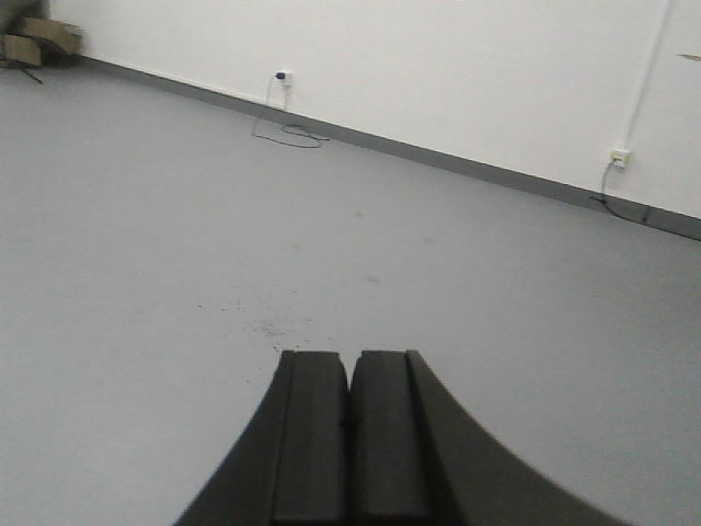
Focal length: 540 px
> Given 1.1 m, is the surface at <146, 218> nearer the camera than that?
No
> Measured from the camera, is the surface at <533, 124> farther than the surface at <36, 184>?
Yes
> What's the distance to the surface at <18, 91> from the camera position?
The surface at <18, 91> sits 3.74 m from the camera.
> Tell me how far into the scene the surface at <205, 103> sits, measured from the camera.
From the lens, the surface at <205, 103> is about 4.02 m away.
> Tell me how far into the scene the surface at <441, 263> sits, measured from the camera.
From the lens, the surface at <441, 263> is about 2.14 m away.
